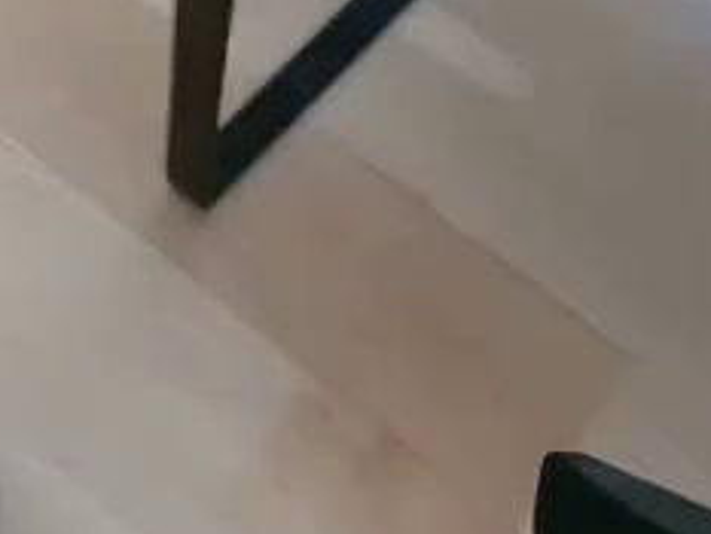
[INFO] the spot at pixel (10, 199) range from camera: 8.1 in
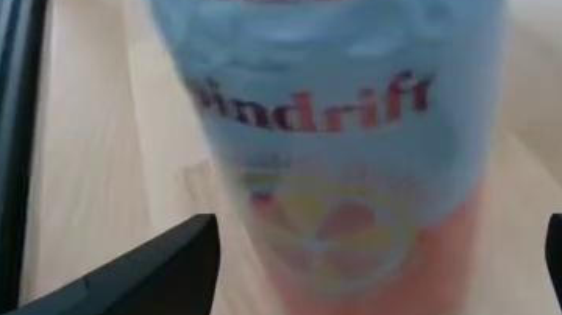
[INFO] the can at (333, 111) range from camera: 3.1 in
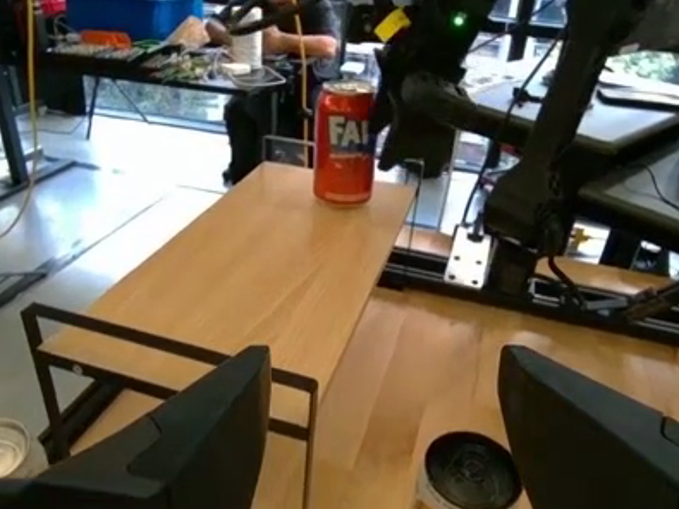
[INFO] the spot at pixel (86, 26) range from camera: 92.6 in
